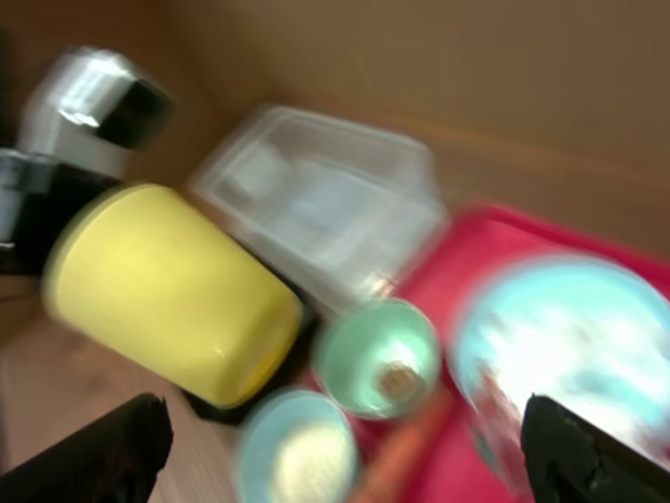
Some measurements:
Query: Find the depth of the point at column 385, row 146.
Result: 55.5 centimetres
Query: Does the point at column 384, row 428 lie farther from the camera than the point at column 137, row 270? True or false?
Result: True
Query: Compare the depth of the point at column 242, row 407 and the point at column 533, row 470. Which is farther?
Result: The point at column 242, row 407
Query: how far between the point at column 533, row 470 and the point at column 606, row 116
Result: 48.4 centimetres
Query: Measure the straight-line distance from the point at column 242, row 407 to the point at column 140, row 157.
Result: 59.9 centimetres
